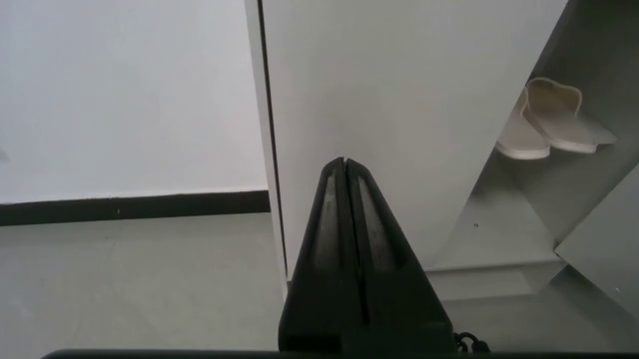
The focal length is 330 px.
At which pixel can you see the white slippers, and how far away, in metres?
(549,119), 0.481 metres

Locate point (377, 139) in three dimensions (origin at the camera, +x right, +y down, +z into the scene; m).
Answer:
(0.060, -0.044, 0.330)

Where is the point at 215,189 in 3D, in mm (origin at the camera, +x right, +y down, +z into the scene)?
(-239, 17, 757)

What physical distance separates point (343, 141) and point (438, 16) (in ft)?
0.435

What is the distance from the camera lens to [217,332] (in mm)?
621

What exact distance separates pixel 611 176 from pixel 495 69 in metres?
0.359

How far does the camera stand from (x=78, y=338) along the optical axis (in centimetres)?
61.1

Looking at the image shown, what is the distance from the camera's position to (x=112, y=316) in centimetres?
63.9

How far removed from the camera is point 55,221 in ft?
2.569

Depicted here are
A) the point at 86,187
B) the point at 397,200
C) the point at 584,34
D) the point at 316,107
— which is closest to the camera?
the point at 316,107

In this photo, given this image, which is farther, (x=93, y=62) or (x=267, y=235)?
(x=267, y=235)

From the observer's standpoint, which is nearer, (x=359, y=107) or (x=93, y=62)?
(x=359, y=107)

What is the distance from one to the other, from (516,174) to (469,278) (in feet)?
0.831

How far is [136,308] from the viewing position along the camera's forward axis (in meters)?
0.650

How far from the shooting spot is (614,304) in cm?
67.1

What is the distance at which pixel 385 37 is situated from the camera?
25.8cm

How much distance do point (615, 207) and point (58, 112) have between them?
945 mm

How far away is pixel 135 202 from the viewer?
0.762m
